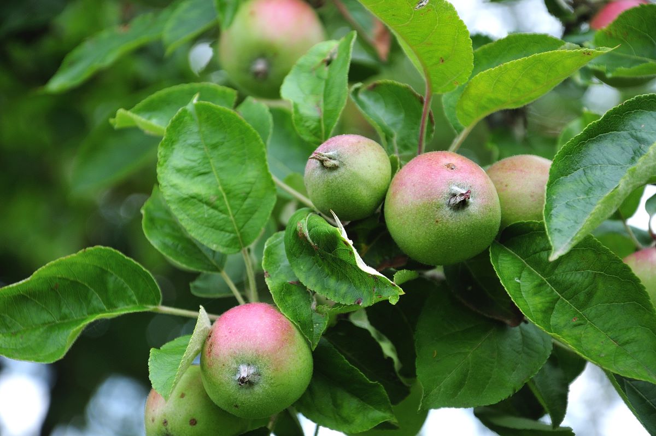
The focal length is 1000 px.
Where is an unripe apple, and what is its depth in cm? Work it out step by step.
Pixel: (255, 361)
Edges: (245, 304), (263, 417)
Size in the image = √((263 − 245)² + (417 − 304)²) = 114 px
Real size ≈ 4.3 cm
Depth = focal length × real size ÷ size in the image = 1000 × 4.3 ÷ 114 = 37.7 cm
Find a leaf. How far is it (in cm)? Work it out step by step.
Pixel: (215, 176)
Edges: (190, 104), (240, 249)
Size in the image = √((240 − 190)² + (249 − 104)²) = 153 px
Real size ≈ 6.4 cm
Depth = focal length × real size ÷ size in the image = 1000 × 6.4 ÷ 153 = 41.8 cm
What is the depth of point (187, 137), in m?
0.414
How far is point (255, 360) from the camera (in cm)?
37.1
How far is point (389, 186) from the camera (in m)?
0.391
